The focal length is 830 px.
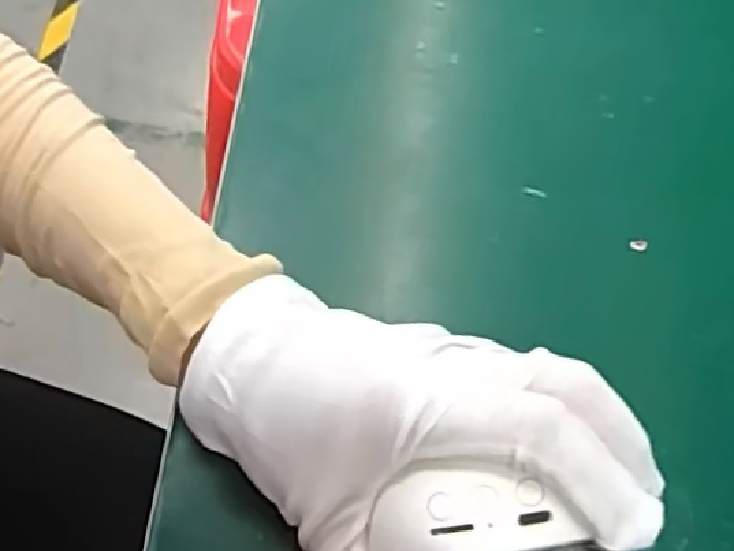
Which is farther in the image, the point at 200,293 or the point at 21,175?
the point at 21,175

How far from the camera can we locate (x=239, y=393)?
252 millimetres

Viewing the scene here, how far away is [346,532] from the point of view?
240 millimetres

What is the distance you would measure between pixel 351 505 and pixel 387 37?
0.24m

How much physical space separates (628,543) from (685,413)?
0.12 m

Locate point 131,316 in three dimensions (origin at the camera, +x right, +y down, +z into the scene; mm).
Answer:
(-79, 14, 273)

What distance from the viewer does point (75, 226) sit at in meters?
0.28

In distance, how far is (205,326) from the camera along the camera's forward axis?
0.865 ft

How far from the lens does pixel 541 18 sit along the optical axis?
416mm

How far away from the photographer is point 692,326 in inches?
13.51

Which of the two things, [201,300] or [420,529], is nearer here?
[420,529]

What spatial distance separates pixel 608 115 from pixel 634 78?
0.03m

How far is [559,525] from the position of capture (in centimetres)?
22.0

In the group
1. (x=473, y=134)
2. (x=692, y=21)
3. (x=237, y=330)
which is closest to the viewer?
(x=237, y=330)

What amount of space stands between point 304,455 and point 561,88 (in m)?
0.23

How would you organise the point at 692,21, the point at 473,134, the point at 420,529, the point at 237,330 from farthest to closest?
the point at 692,21 → the point at 473,134 → the point at 237,330 → the point at 420,529

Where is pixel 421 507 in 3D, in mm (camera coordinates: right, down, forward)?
(15, 65, 227)

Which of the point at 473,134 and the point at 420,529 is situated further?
the point at 473,134

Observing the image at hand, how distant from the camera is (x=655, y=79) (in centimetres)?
40.2

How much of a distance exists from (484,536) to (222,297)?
4.40 inches

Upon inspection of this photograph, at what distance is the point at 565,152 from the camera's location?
0.38 m

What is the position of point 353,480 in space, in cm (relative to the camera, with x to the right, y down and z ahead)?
(-0.4, 6.0, 23.6)

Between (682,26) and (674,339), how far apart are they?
16.2cm
